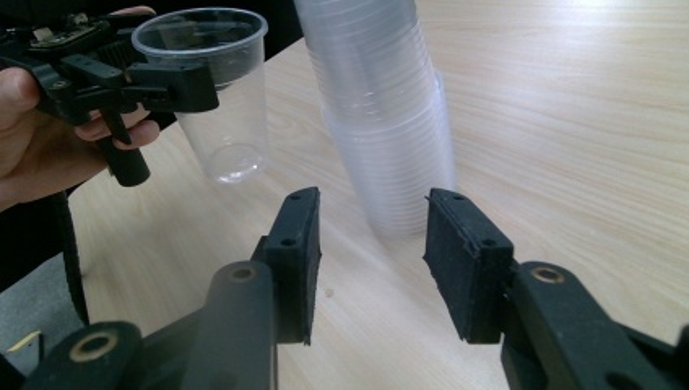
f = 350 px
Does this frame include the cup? Yes
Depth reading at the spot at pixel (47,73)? About 7 inches
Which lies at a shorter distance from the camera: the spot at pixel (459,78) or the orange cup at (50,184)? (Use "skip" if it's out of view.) skip
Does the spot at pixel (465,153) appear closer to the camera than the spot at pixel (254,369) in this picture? No
